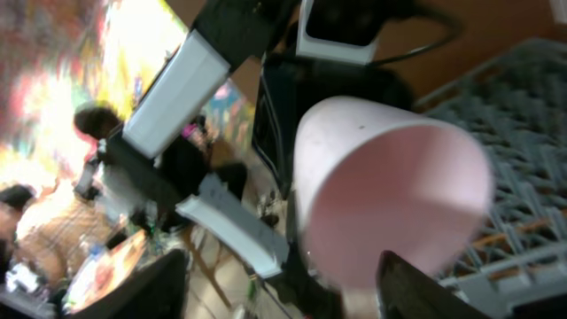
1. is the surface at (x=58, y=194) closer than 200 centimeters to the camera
No
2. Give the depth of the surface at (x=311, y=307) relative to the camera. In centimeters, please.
It's roughly 52.3 centimeters from the lens.
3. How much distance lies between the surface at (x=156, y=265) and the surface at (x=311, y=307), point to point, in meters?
Looks like 0.515 meters.
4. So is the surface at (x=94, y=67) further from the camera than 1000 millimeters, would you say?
Yes
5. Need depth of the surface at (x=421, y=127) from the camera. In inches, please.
Roughly 4.2 inches from the viewpoint.
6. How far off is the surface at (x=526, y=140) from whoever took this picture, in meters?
The camera is 0.536 meters from the surface at (x=526, y=140).
